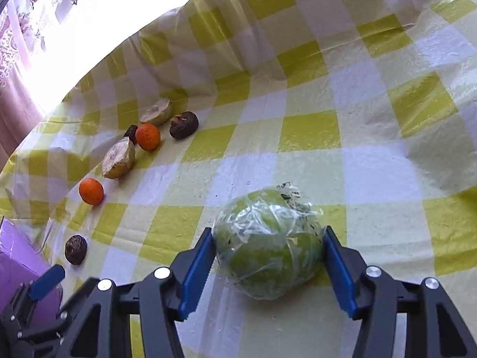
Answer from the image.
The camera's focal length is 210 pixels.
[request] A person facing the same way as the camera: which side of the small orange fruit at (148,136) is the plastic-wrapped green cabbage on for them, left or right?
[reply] right
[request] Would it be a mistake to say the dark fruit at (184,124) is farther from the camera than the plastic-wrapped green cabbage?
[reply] no
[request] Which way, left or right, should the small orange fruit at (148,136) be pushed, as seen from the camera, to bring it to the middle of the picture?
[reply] right
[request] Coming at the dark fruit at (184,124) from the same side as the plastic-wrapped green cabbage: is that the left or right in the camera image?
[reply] right
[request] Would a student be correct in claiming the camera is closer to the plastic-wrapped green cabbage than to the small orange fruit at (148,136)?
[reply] yes
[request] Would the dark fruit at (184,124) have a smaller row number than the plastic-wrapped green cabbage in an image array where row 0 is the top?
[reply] yes
